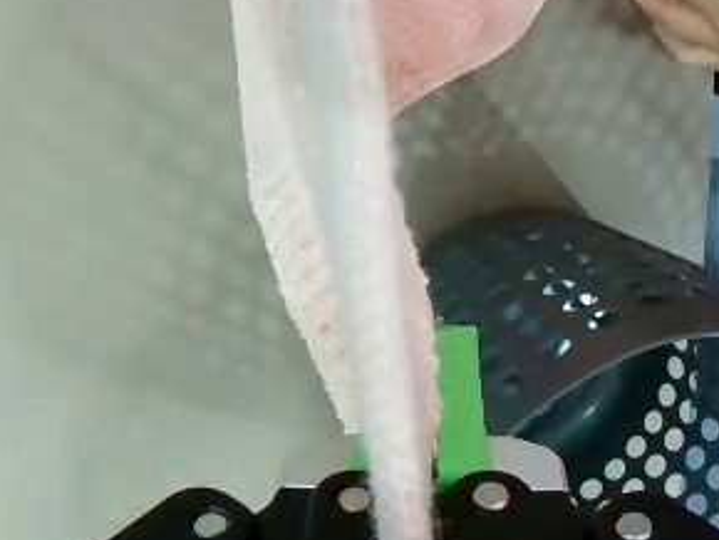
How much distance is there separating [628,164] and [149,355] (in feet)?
0.978

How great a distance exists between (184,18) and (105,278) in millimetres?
143

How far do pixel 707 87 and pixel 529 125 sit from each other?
0.122m

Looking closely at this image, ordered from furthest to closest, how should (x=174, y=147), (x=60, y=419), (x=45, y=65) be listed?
(x=60, y=419), (x=174, y=147), (x=45, y=65)

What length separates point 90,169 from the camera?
0.436m

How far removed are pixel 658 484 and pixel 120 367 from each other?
0.331 meters

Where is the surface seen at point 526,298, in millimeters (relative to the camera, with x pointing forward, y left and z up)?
(394, -74, -13)

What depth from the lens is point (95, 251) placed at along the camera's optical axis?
0.453 m

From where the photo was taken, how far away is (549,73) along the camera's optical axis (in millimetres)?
478

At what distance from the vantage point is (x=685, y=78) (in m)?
0.503

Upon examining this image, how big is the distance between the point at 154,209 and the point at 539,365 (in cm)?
21.5

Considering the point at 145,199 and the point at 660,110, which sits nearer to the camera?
the point at 145,199

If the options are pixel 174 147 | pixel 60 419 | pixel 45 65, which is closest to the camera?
pixel 45 65

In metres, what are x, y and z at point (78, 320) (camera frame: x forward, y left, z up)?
(0.466, 0.151, -0.029)

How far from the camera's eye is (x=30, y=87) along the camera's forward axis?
0.411 m

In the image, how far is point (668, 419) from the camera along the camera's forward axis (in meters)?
0.535

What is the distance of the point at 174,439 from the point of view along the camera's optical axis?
1.679ft

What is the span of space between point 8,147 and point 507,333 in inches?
10.06

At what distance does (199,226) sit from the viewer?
463 millimetres

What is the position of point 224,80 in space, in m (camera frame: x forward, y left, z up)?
(0.434, 0.068, 0.093)

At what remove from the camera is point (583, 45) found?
477 millimetres
